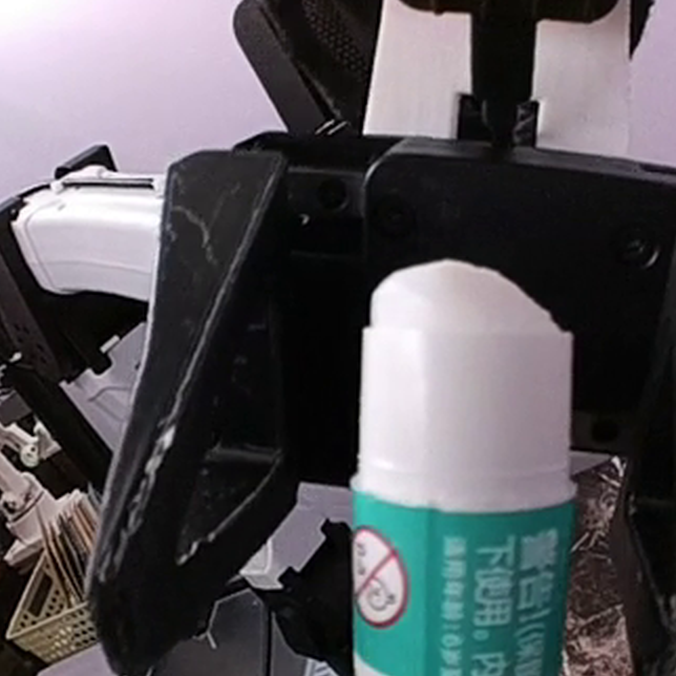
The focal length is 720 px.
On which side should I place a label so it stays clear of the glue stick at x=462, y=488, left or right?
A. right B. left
B. left
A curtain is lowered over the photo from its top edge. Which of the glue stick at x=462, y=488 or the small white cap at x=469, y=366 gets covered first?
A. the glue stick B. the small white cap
B. the small white cap
